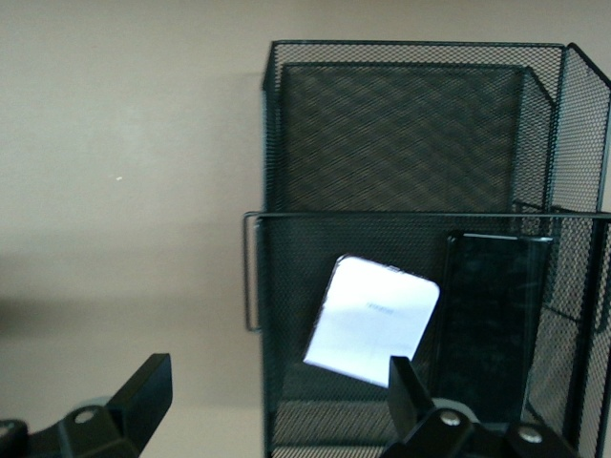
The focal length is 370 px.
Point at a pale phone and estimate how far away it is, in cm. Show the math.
Pixel: (371, 320)
Edges: (321, 305), (420, 339)
Span in pixels = √((420 - 321)² + (339 - 305)²) = 105 px
True span ≈ 7.6 cm
Distance from the camera = focal length × true span / span in pixels = 370 × 7.6 / 105 = 26.8 cm
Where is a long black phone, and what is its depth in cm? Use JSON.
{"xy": [487, 324], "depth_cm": 26.5}
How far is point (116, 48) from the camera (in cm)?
36.8
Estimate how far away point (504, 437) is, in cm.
9.9
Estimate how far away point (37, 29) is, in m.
0.366
